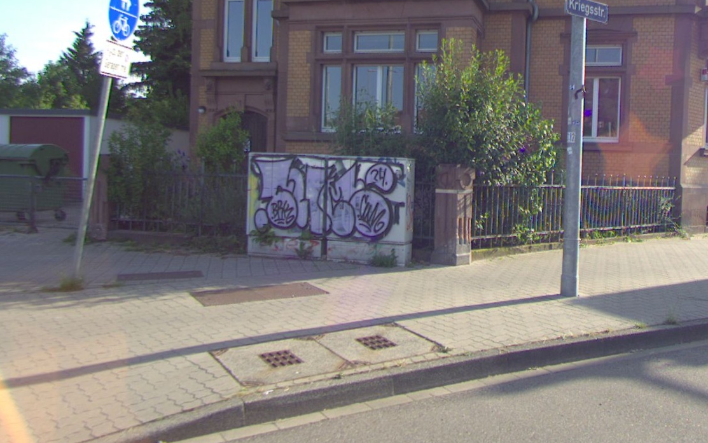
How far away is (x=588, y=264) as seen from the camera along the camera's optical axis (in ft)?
27.3

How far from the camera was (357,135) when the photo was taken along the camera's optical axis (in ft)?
30.3

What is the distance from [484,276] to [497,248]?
1655 mm

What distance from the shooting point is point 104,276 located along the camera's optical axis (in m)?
7.32

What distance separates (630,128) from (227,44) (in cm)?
1095

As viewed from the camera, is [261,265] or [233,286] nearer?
[233,286]

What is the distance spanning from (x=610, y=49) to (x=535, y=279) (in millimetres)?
8224

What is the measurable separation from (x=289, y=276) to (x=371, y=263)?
4.50ft

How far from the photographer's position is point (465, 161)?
8426mm

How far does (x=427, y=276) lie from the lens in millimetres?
7457

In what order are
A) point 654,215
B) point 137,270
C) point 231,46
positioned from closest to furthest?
point 137,270 < point 654,215 < point 231,46

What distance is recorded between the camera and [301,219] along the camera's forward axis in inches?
348

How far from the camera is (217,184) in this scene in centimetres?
1070

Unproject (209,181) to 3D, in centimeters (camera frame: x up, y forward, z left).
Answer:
(60, 1000, 216)

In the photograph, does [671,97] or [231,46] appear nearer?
[671,97]

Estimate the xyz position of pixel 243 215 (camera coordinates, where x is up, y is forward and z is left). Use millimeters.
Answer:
(97, 9552, 1580)

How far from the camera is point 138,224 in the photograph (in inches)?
428

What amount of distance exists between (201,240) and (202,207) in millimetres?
673

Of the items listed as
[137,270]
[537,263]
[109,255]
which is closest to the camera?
[137,270]

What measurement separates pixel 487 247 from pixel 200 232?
4338 mm

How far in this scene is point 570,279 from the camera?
664cm

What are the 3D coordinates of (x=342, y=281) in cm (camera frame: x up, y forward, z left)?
(-64, 719, 11)

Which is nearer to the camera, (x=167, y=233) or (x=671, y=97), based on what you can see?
(x=167, y=233)
